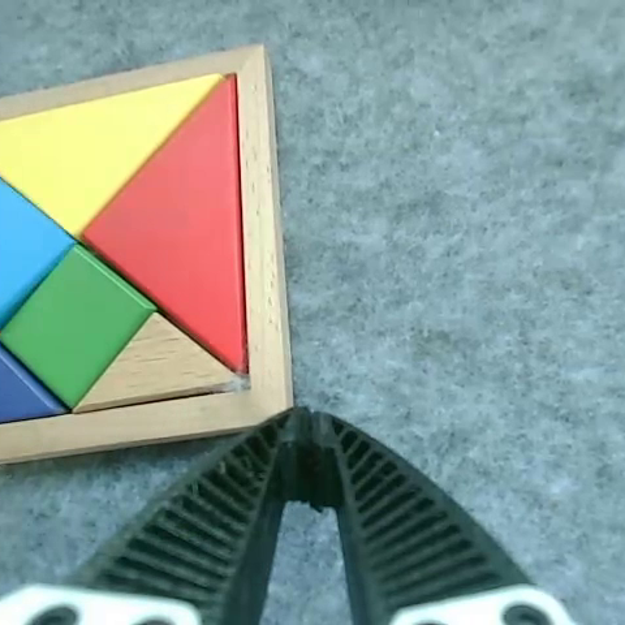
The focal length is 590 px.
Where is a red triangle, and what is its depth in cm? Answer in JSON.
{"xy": [168, 231], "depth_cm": 16.4}
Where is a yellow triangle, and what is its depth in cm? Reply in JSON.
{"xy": [67, 156], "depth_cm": 17.8}
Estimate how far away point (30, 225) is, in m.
0.172
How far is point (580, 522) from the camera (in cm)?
13.2
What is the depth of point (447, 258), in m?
0.156
